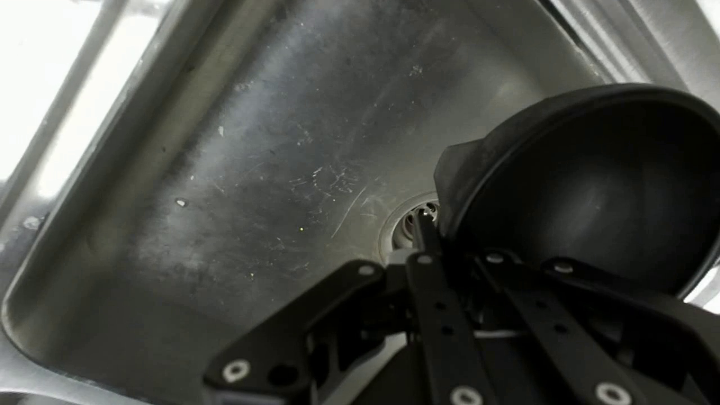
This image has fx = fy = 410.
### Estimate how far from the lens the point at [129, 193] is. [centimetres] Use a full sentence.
From the lens, the point at [129, 193] is about 33.6 cm away.

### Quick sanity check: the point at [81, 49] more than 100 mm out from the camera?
yes

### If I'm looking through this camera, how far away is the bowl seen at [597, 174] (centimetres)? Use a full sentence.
Relative to the camera, the bowl seen at [597, 174] sits at a depth of 17.4 cm.

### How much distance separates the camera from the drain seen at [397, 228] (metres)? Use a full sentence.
The camera sees the drain seen at [397, 228] at a depth of 0.426 m.

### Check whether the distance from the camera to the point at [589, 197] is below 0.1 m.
no

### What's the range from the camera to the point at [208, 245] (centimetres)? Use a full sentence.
The camera sees the point at [208, 245] at a depth of 38.3 cm.

